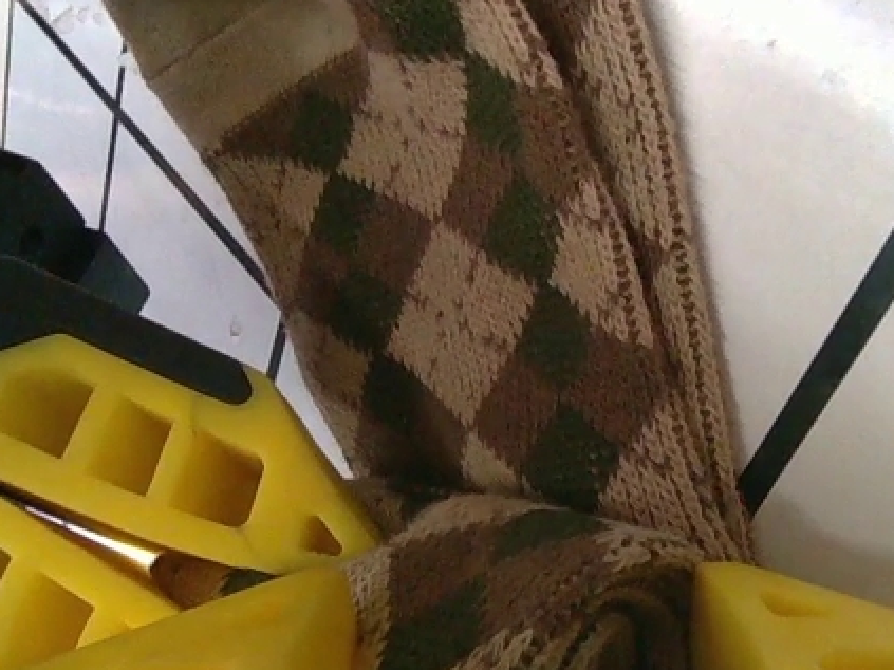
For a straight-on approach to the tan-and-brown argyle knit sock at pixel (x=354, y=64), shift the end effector 0.025 m left and 0.048 m up.
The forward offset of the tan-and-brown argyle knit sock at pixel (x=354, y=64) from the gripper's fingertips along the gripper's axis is 0.065 m.
